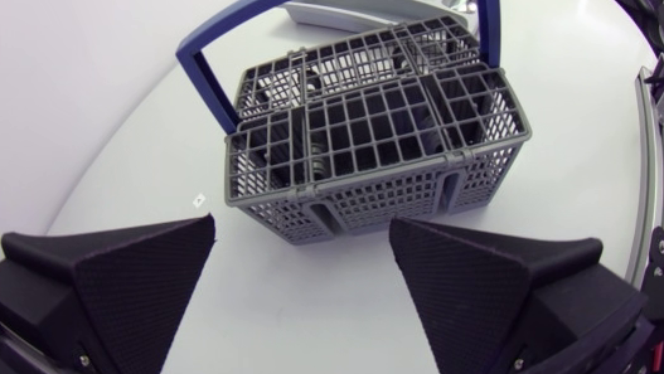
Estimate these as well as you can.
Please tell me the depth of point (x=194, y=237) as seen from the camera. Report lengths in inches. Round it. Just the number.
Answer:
4
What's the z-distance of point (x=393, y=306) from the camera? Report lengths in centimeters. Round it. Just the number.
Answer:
24
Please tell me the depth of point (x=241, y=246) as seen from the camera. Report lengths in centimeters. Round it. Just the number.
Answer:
31
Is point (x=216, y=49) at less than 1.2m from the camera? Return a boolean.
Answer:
True
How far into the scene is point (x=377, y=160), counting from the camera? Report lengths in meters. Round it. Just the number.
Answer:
0.18
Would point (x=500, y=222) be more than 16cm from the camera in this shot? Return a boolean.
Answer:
True
